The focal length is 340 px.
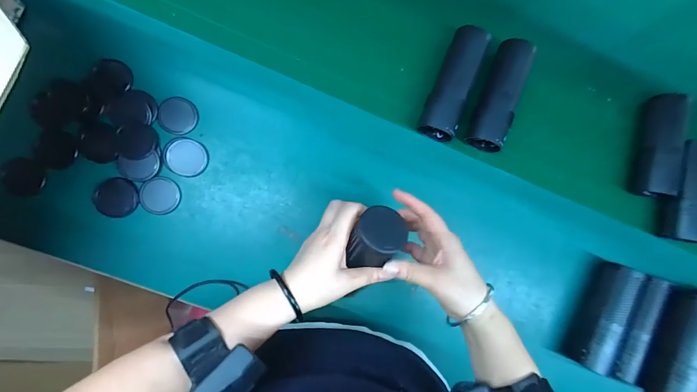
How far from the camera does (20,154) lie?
0.47 meters

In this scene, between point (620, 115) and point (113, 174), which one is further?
point (620, 115)

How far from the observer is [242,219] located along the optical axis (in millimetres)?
490

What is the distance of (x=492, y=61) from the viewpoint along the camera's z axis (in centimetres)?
54.2

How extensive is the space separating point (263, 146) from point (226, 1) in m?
0.62

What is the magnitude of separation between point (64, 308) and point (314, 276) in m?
1.13

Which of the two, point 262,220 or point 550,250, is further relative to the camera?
point 550,250

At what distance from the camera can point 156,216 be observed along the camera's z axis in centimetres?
47.3

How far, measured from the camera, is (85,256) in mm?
447

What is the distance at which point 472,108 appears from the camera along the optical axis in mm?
533

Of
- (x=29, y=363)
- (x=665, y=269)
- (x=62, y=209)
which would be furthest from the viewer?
(x=29, y=363)

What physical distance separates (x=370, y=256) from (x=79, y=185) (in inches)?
15.84

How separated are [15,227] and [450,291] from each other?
534 mm

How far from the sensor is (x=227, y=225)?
48.9cm

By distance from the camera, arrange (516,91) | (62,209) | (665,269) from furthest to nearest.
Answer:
1. (665,269)
2. (516,91)
3. (62,209)

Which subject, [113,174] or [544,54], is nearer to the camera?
[113,174]

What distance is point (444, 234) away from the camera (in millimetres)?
357

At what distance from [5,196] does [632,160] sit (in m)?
0.94

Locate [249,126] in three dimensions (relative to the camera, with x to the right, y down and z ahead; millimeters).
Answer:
(-143, -100, 495)

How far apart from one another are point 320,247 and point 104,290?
715 mm

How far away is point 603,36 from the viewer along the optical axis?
1.954 ft

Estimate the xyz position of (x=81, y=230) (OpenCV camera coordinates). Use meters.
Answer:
(-0.349, 0.044, 0.448)

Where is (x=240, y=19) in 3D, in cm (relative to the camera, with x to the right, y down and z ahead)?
(-28.8, -46.9, 91.4)
